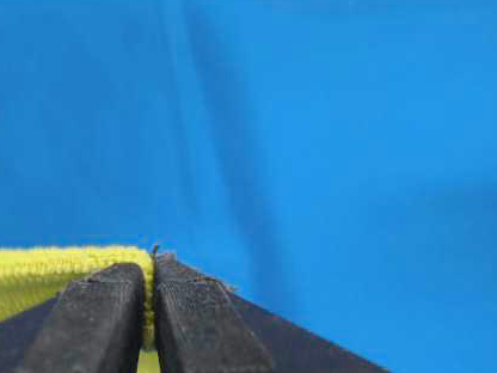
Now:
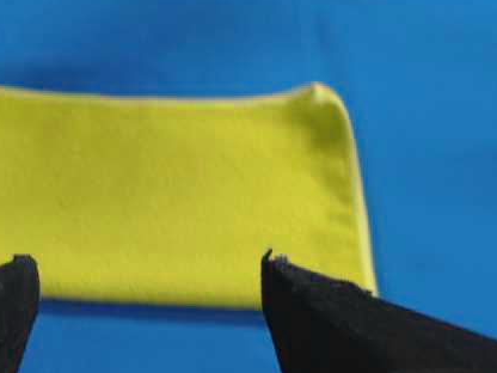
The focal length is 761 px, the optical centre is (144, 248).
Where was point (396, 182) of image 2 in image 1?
[263, 249]
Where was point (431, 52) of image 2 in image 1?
[279, 6]
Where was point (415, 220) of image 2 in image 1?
[298, 309]
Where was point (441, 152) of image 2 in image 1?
[317, 181]
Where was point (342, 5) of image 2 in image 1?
out of view
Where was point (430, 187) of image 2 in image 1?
[311, 245]
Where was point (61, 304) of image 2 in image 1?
out of view
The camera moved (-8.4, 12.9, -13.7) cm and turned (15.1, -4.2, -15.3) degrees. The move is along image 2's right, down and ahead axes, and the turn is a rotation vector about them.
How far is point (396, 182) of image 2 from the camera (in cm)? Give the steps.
Same point in image 1: (263, 249)
Lens distortion: small
Without the rotation = (263, 249) rotated by (-15.1, 4.2, 15.3) degrees = (294, 495)
Parallax in y = 495 − 182 = 313 px
Pixels from centre = 495 − 248 = 247 px
Depth = (focal length × move down − pixels from centre × move ahead) / parallax = (761 × 12.9 − 247 × (-13.7)) / 313 = (9816.9 − (-3383.9)) / 313 = 13200.8 / 313 = 42.2 cm
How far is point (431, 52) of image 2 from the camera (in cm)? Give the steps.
Same point in image 1: (279, 6)
Lens distortion: small
Without the rotation = (279, 6) rotated by (-15.1, 4.2, 15.3) degrees = (362, 260)
Parallax in y = 260 − 52 = 208 px
Pixels from centre = 260 − 248 = 12 px
Depth = (focal length × move down − pixels from centre × move ahead) / parallax = (761 × 12.9 − 12 × (-13.7)) / 208 = (9816.9 − (-164.4)) / 208 = 9981.3 / 208 = 48.0 cm
